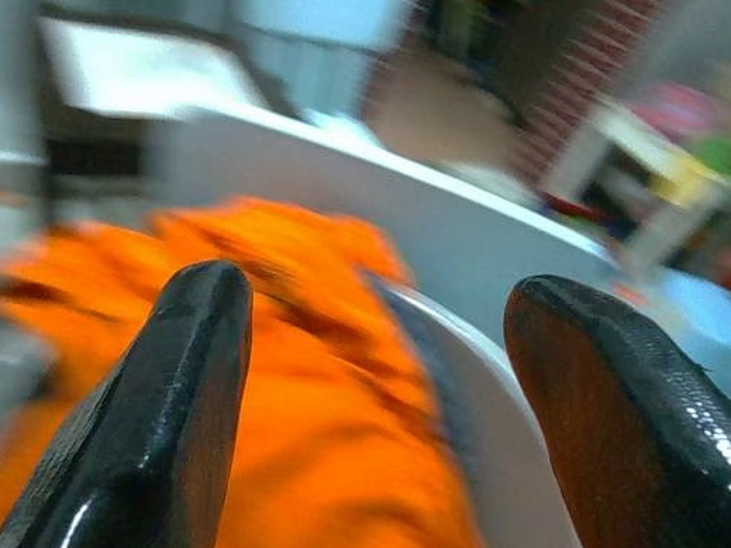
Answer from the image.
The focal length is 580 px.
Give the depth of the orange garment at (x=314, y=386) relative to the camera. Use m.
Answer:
0.29 meters.
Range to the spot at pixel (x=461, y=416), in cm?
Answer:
41 centimeters.
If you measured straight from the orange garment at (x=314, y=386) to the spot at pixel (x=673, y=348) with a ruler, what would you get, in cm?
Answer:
23 centimeters.
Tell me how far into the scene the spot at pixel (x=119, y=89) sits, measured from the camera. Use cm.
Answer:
79 centimeters.
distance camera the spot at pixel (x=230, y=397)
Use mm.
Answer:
84 millimeters.
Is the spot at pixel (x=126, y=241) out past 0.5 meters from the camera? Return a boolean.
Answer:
False
